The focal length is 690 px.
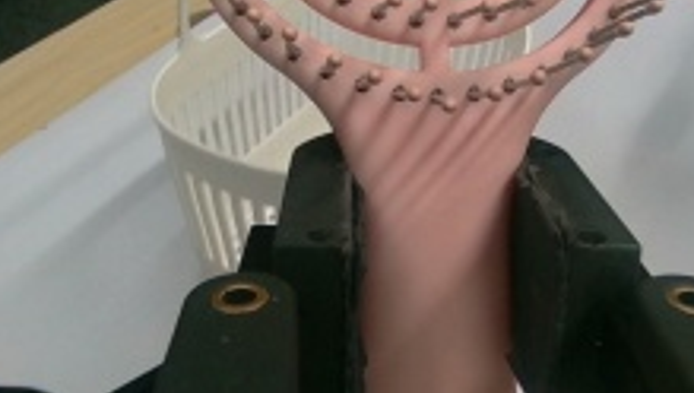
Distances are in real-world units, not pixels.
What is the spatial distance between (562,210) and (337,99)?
0.031 metres

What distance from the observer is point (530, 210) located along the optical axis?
86mm

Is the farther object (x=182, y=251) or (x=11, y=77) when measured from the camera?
(x=11, y=77)

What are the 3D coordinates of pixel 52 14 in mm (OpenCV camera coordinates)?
(-708, -440, 1642)

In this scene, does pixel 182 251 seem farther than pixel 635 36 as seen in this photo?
No

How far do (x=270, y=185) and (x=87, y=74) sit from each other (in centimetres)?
27.5

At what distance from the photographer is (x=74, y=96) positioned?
16.88 inches

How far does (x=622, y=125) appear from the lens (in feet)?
1.279

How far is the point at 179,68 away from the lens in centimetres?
25.5

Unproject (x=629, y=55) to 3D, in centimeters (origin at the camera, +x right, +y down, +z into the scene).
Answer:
(18.4, -9.2, 43.6)

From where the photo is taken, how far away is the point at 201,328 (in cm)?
6.8

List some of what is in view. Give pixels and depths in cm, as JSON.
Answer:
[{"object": "pink hairbrush", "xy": [438, 83], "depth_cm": 8.5}]

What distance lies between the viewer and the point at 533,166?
9.3cm

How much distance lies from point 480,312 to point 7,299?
0.897 ft

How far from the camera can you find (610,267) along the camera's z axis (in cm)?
7.5

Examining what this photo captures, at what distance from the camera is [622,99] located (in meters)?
0.406

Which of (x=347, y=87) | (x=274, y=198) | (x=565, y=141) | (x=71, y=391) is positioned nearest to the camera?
(x=347, y=87)
